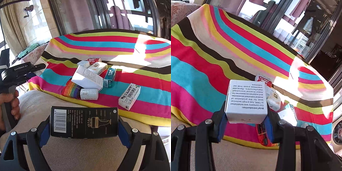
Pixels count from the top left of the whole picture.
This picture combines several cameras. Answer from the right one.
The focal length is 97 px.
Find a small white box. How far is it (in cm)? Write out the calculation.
Position in the image: (247, 101)
Endpoints: (226, 101), (267, 103)
Apparent span = √((267 - 226)² + (103 - 101)²) = 41 px
True span ≈ 4.0 cm
Distance from the camera = focal length · true span / apparent span = 97 · 4.0 / 41 = 9.5 cm
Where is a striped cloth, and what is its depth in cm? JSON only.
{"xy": [185, 68], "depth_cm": 17.1}
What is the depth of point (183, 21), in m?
0.22
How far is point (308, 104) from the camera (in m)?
0.43
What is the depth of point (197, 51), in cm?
23.9
